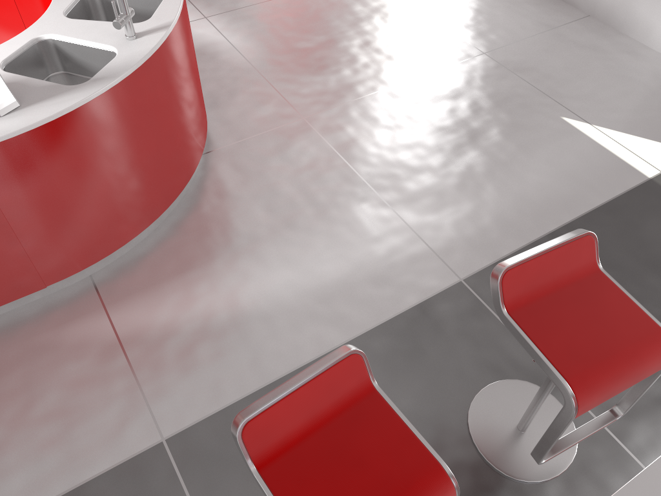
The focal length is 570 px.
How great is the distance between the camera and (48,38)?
2.51 m

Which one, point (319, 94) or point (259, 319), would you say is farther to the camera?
point (319, 94)

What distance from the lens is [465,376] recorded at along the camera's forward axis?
2405mm

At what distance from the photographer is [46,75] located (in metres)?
2.59

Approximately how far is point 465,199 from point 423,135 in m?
0.59

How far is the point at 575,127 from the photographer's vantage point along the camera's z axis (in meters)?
3.55

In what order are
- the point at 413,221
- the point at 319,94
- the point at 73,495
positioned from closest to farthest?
the point at 73,495, the point at 413,221, the point at 319,94

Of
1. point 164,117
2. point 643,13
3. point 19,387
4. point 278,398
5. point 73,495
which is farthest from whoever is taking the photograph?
point 643,13

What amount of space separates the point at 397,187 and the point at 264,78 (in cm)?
134

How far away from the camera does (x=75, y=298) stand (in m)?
2.64

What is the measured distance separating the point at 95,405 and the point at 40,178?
0.92 m

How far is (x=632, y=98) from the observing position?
12.3ft

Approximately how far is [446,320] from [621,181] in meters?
1.46

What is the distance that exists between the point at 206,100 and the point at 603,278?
272 cm

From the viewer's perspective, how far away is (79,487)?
6.85ft

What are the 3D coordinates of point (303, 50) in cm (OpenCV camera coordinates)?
(-19, -141, 411)

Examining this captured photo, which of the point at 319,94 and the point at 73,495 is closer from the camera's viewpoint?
the point at 73,495

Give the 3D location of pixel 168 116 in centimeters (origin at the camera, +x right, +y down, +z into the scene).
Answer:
(-76, -62, 268)

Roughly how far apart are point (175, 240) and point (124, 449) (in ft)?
3.52

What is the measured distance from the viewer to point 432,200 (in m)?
3.10

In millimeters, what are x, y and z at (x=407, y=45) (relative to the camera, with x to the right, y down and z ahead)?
(562, -1475, 4172)

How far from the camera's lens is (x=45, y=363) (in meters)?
2.42

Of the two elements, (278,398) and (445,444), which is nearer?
(278,398)
